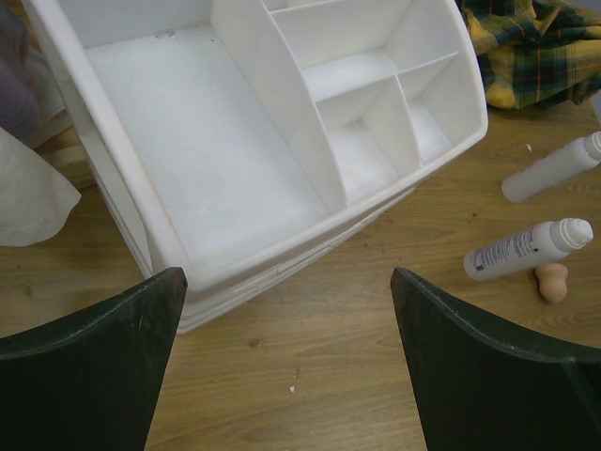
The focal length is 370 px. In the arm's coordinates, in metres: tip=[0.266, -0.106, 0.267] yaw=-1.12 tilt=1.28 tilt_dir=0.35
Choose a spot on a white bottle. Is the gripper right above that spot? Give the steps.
White bottle: at (549, 241)
Spot straight below the gripper: (216, 338)
Gap right in the picture ~ 0.325 m
Gap up in the picture ~ 0.097 m
Picture right, in the arm's axes = (cos(yaw), sin(yaw)) = (cos(-1.12), sin(-1.12)) = (0.436, -0.900)
Picture up, in the arm's axes = (-sin(yaw), cos(yaw)) = (0.900, 0.436)
Move = gap right * picture right + gap up * picture up = 0.325 * (0.436, -0.900) + 0.097 * (0.900, 0.436) = (0.229, -0.250) m
New position = tip + move = (0.266, -0.106) + (0.229, -0.250) = (0.495, -0.356) m
Distance to move = sqrt(0.229**2 + (-0.250)**2) = 0.339 m
Lined up (within 0.02 m)? 0.339 >= 0.02, so no
